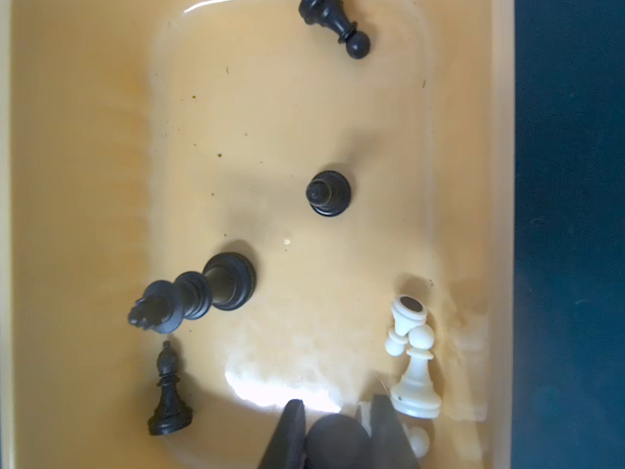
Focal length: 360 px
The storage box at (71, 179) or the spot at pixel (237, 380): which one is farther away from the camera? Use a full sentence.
Depth comparison of the storage box at (71, 179) and the spot at pixel (237, 380): the farther is the spot at pixel (237, 380).
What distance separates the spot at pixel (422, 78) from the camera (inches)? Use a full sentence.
The distance between the lens and the spot at pixel (422, 78) is 6.3 in.
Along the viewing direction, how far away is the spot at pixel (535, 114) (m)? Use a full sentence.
The spot at pixel (535, 114) is at a depth of 0.154 m.
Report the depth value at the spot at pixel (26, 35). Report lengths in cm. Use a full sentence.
In this image, the depth of the spot at pixel (26, 35) is roughly 12.5 cm.
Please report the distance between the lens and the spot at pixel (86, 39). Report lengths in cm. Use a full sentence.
The z-distance from the camera to the spot at pixel (86, 39) is 14.5 cm.
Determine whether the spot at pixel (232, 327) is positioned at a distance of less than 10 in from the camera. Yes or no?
yes
